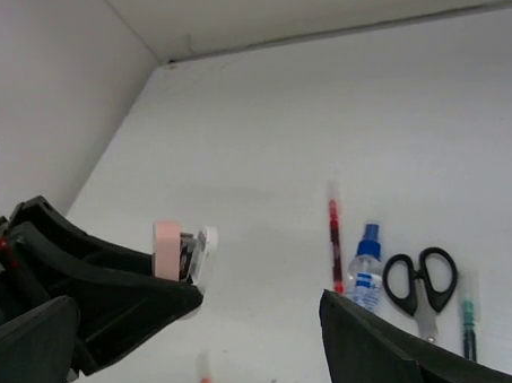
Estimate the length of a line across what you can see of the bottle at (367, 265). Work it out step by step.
Real span ≈ 2.9 cm
Edge pixels: (350, 264), (381, 266)
Span in the image = √((381 − 350)² + (266 − 264)²) = 31 px
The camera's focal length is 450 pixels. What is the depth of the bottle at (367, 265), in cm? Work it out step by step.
Distance from the camera = focal length × real span / span in the image = 450 × 2.9 / 31 = 42.1 cm
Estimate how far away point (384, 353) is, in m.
0.10
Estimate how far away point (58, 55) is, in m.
0.81
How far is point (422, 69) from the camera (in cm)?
52.9
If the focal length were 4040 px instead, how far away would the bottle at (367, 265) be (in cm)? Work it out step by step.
Distance from the camera = focal length × real span / span in the image = 4040 × 2.9 / 31 = 377.9 cm
